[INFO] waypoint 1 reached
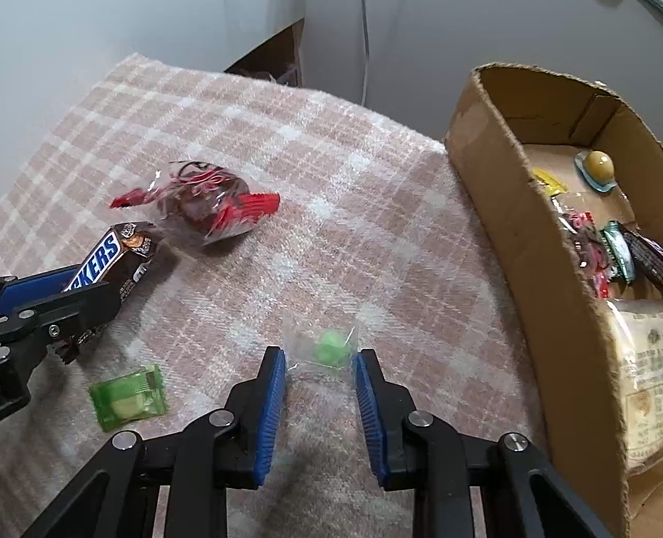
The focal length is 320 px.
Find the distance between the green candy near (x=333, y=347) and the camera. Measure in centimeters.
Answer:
13.8 centimetres
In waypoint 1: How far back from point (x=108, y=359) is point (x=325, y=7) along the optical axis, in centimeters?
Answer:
33.2 centimetres
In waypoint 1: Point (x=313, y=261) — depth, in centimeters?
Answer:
15.4 centimetres
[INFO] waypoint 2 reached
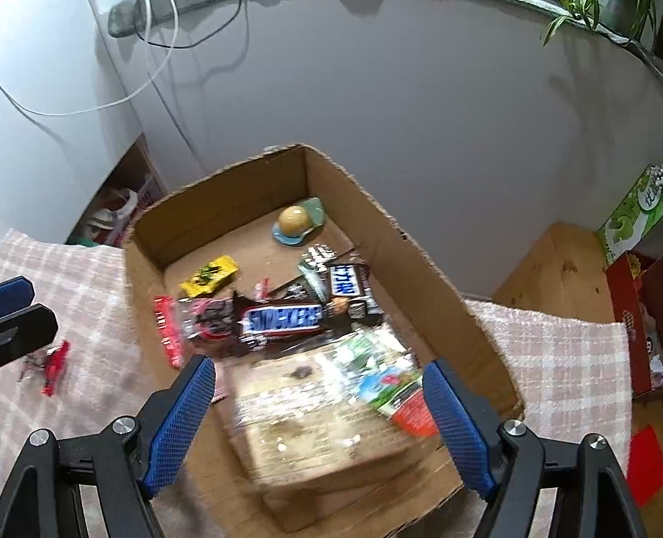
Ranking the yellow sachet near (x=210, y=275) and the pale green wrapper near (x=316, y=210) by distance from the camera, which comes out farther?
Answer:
The pale green wrapper
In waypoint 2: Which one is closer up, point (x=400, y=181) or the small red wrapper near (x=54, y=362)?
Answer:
The small red wrapper near (x=54, y=362)
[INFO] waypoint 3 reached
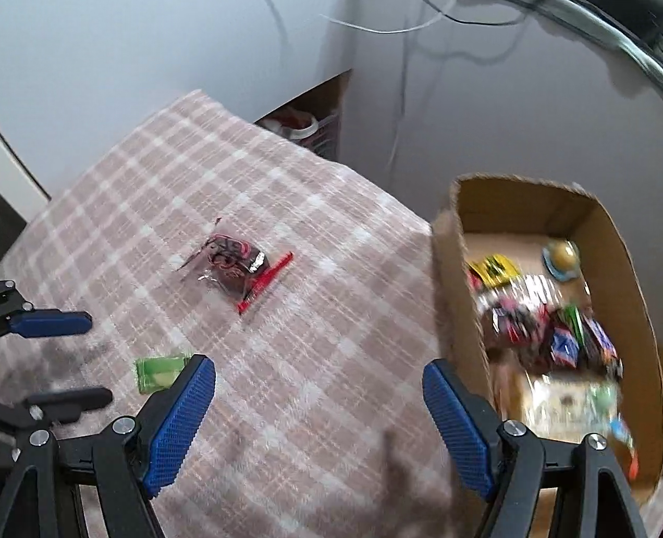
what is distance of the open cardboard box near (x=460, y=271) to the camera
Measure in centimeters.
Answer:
17.6 centimetres
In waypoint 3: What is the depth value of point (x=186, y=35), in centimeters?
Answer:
29.4 centimetres
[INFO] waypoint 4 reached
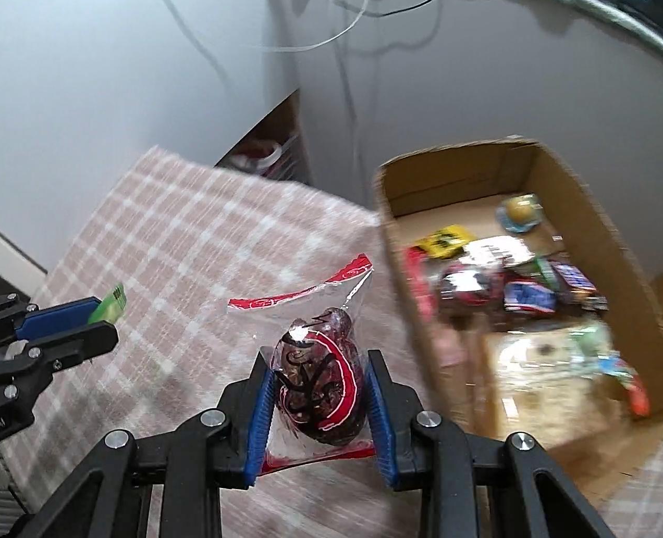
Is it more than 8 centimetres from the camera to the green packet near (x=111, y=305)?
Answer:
Yes
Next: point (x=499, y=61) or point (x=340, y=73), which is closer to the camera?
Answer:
Point (x=499, y=61)
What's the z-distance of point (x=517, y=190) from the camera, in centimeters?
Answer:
26.7 centimetres
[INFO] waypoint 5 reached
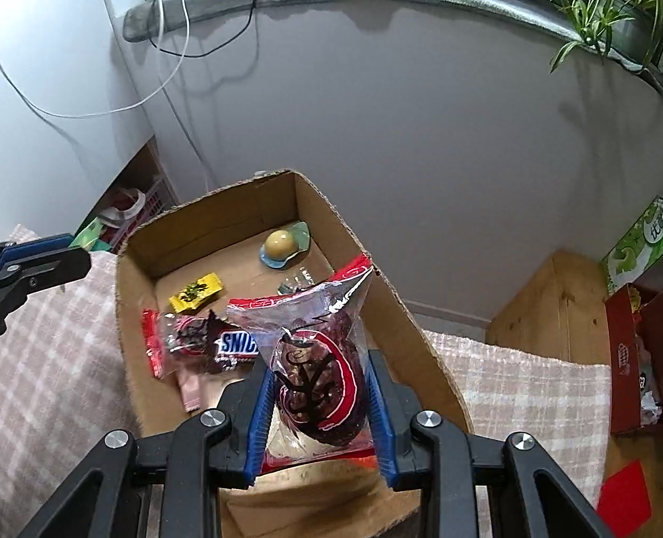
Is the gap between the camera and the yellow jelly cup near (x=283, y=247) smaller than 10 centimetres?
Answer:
No
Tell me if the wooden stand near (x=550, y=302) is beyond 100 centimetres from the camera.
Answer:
No
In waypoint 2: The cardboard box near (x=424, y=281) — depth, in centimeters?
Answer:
19.7 centimetres
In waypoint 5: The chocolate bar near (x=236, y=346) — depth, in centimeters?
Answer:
19.5 centimetres
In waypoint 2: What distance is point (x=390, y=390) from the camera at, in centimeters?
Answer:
14.6 centimetres
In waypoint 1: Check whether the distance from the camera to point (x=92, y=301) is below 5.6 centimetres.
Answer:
No
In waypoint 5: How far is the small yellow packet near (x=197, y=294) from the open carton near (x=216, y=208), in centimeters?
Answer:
7.4 centimetres
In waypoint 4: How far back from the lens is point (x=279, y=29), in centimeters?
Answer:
51.0 centimetres
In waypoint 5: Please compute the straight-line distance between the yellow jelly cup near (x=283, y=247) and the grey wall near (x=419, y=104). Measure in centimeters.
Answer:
35.6 centimetres
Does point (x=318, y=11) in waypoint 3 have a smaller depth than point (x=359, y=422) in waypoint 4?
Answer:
No
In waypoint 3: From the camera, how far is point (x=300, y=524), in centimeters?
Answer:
15.2 centimetres
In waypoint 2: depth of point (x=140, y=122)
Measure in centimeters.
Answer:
58.4 centimetres
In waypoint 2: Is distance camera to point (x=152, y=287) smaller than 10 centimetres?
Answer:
No
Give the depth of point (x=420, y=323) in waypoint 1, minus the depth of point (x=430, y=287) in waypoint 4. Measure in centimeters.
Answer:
-7.0 centimetres
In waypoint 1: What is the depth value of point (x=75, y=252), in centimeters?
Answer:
15.7 centimetres
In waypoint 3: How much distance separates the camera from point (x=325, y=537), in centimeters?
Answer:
14.8 centimetres
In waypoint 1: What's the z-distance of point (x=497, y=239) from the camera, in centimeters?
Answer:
14.7 centimetres
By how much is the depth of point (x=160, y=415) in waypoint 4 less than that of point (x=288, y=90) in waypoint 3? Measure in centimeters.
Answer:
32.5 centimetres
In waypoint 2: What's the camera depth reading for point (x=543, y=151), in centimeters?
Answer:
47.2 centimetres
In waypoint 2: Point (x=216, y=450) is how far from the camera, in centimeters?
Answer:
16.3 centimetres
